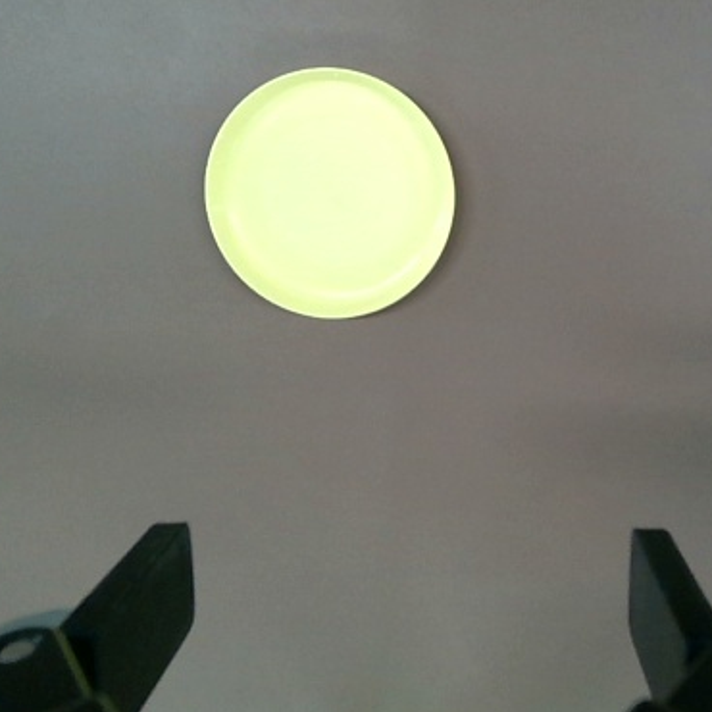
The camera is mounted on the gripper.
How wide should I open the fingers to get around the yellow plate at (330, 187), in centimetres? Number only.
18.4

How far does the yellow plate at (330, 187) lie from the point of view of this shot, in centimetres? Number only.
56.2

